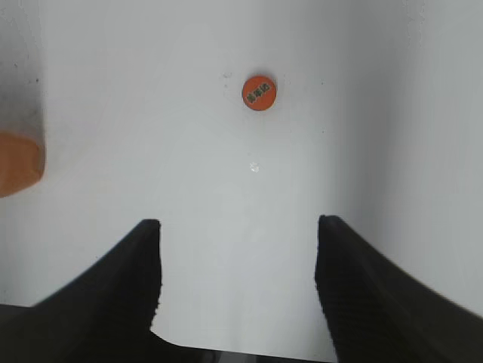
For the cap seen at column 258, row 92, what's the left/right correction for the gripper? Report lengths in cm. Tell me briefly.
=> From here, 1.9 centimetres to the right.
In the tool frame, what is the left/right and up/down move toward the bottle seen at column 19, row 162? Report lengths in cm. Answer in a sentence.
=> It's 19.1 centimetres to the left and 5.9 centimetres down in the gripper's frame.
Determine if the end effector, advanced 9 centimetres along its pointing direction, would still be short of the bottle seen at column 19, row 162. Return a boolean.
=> true
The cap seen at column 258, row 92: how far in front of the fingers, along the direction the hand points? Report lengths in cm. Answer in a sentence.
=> It's 19.7 centimetres.
